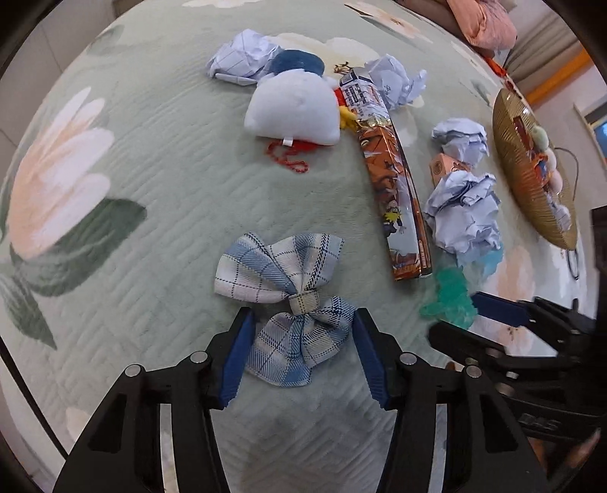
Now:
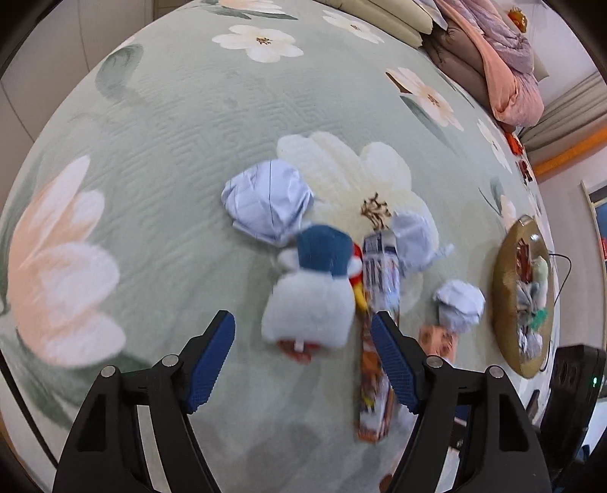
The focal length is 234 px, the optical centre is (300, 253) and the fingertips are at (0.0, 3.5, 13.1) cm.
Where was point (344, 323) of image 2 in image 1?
[330, 111]
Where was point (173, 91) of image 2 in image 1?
[155, 34]
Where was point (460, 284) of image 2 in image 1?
[454, 118]
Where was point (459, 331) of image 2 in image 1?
[470, 162]
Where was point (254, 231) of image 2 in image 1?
[234, 76]
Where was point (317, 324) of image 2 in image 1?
[300, 102]
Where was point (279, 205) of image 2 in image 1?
[252, 52]
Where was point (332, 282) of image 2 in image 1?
[306, 73]
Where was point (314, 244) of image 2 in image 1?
[284, 56]
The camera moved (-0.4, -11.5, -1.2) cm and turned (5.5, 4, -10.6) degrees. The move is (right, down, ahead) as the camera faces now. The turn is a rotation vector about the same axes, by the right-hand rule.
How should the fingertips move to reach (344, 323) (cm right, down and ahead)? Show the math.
Same point in image 1: (330, 111)
Lens distortion: too large to triangulate
Depth by eye ~ 14.1 cm
Right of the camera ~ 2.8 cm
Down from the camera ~ 4.4 cm
Offset = (right, down, depth) - fingertips = (2.8, 4.4, 14.1) - (0.0, 3.5, 13.1) = (2.8, 0.9, 1.0) cm
Between the fingers? maybe
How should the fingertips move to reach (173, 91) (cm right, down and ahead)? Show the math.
Same point in image 1: (155, 34)
Lens distortion: too large to triangulate
Depth by eye ~ 17.3 cm
Right of the camera ~ -13.4 cm
Down from the camera ~ -17.0 cm
Offset = (right, down, depth) - fingertips = (-13.4, -17.0, 17.3) - (0.0, 3.5, 13.1) = (-13.4, -20.5, 4.2) cm
Between the fingers? no
